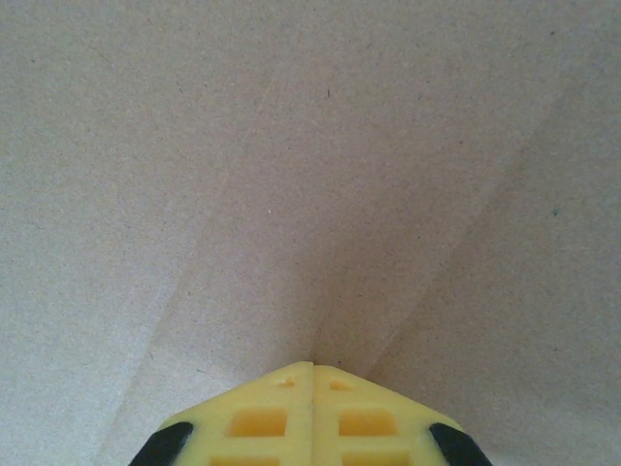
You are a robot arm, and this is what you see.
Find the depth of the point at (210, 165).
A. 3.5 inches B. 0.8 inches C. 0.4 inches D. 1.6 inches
A.
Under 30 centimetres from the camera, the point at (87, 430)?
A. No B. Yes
B.
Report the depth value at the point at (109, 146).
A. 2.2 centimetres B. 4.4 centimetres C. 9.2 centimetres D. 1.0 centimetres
C.
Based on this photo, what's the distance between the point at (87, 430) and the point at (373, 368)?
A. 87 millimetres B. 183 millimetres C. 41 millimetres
A.
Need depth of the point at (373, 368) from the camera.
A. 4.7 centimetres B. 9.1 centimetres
B.
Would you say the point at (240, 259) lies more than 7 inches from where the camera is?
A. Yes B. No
B.
